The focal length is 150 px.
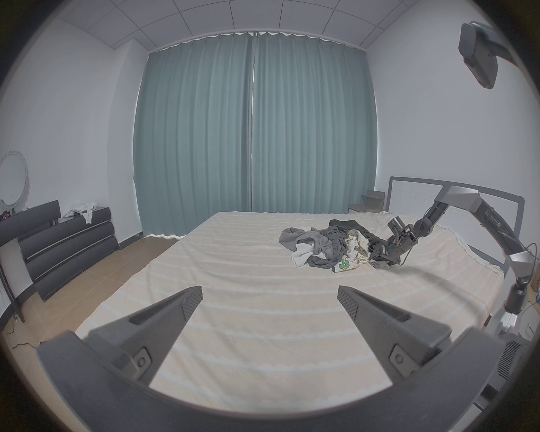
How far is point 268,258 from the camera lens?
633mm

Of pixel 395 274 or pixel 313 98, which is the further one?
pixel 313 98

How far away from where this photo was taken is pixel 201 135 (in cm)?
149.9

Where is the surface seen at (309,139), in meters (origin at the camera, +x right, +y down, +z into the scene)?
(0.468, -0.902, 1.557)

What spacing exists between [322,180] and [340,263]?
136.6 centimetres

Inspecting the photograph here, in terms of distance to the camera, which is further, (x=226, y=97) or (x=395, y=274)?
(x=226, y=97)

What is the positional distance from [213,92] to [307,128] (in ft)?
4.015

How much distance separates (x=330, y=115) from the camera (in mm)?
1481

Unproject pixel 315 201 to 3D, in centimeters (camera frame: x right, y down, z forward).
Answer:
(57.5, -17.9, 175.8)

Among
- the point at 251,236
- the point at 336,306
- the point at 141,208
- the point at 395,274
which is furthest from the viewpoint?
the point at 141,208

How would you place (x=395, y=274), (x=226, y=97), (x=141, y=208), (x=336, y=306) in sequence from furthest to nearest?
(x=141, y=208) > (x=226, y=97) > (x=395, y=274) > (x=336, y=306)

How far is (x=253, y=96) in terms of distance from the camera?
1400 mm

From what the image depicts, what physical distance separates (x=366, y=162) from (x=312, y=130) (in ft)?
2.872

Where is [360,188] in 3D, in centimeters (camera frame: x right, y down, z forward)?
(124.6, -37.2, 179.3)

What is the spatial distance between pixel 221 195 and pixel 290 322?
5.236 feet

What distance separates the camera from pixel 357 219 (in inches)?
48.86

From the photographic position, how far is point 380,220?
3.513 ft

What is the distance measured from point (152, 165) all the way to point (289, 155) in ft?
5.778

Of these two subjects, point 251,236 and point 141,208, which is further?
point 141,208

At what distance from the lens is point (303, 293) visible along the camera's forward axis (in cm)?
41.4

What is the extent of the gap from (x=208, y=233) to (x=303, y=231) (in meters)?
0.608

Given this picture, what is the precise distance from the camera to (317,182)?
5.576 feet

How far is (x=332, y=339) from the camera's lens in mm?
258
